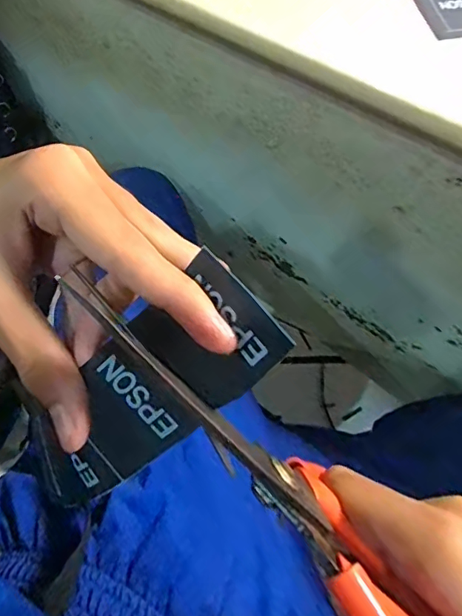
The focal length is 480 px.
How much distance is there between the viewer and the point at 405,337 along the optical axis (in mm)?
700

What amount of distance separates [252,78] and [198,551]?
368mm

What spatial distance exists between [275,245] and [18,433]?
397 millimetres

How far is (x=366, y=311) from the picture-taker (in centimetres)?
70.8

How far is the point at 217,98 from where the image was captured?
0.46 metres

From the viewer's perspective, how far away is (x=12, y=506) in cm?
42.5

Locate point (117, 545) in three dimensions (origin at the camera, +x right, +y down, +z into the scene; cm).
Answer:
(-8.8, 15.4, 39.2)

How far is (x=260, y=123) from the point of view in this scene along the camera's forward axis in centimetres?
45.9

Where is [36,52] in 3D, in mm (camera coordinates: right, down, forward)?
(-269, -357, 561)

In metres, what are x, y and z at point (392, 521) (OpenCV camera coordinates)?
(0.048, 0.061, 0.197)

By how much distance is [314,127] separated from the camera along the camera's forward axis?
424 mm

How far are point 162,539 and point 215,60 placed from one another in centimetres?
38.1

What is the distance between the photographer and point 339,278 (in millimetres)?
675

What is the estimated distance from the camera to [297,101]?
403 mm

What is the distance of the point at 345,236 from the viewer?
0.58 meters
